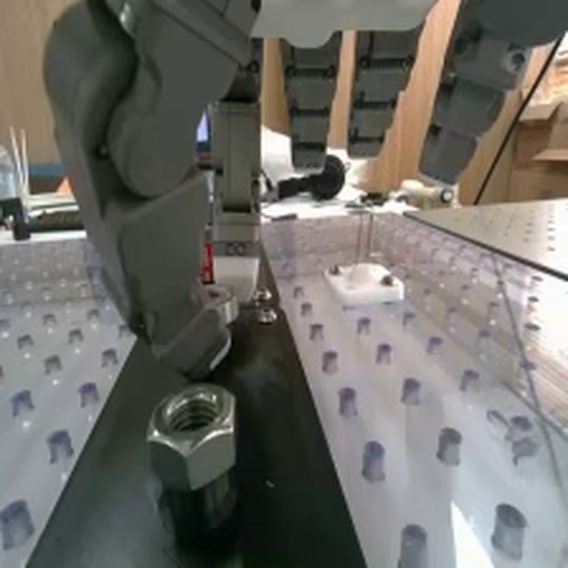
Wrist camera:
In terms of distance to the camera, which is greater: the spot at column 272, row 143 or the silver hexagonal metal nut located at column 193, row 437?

spot at column 272, row 143

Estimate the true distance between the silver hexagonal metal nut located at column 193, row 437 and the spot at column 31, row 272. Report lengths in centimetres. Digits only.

28.3

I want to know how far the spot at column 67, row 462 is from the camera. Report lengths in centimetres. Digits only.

10.7

